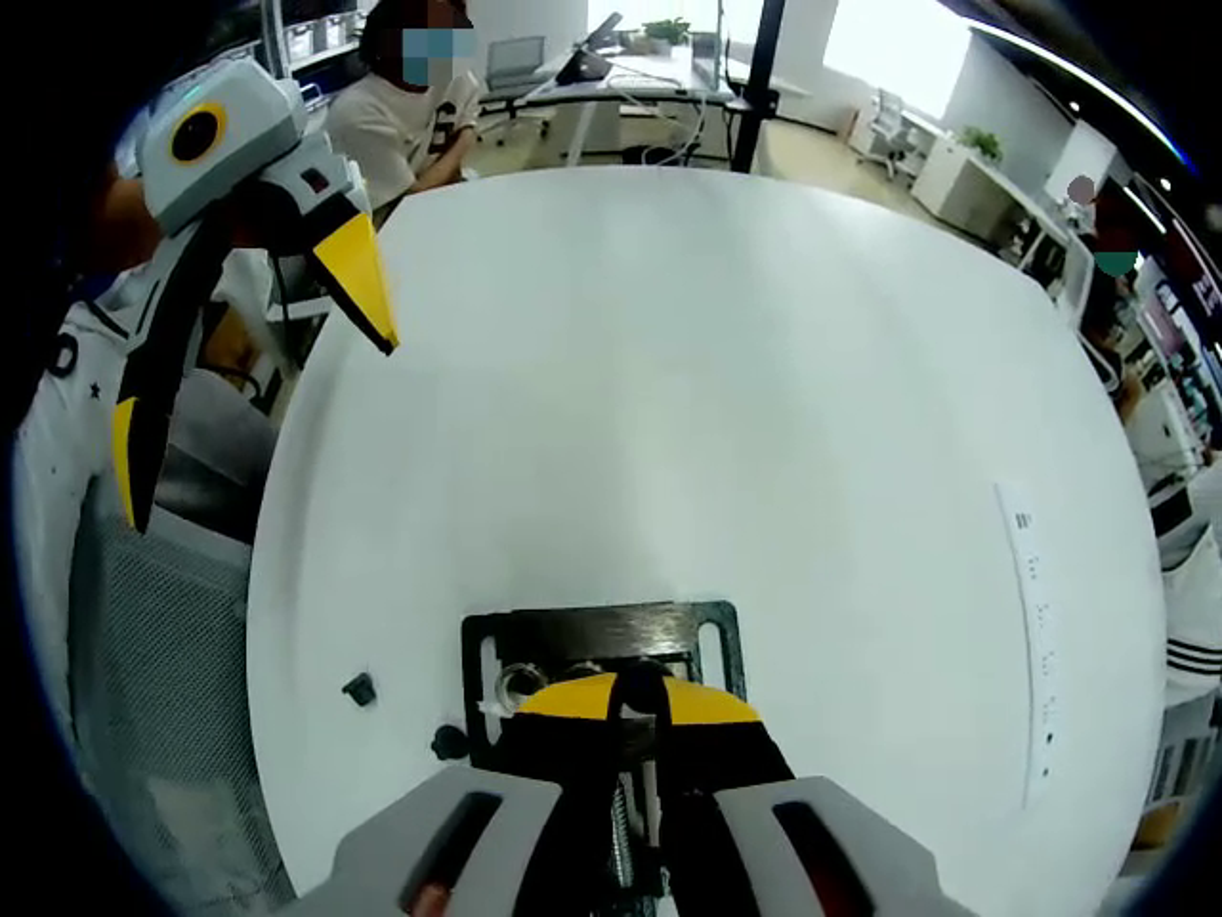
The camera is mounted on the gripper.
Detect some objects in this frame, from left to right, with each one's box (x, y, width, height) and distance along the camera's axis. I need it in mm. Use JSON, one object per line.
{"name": "white desk", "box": [248, 168, 917, 749], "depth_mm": 246}
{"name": "small black plastic part", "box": [342, 672, 34, 35], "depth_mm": 158}
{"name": "small black plastic part", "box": [430, 724, 40, 36], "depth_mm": 153}
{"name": "black metal bracket", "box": [460, 602, 287, 164], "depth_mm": 146}
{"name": "metal ring", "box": [495, 663, 53, 50], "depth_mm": 131}

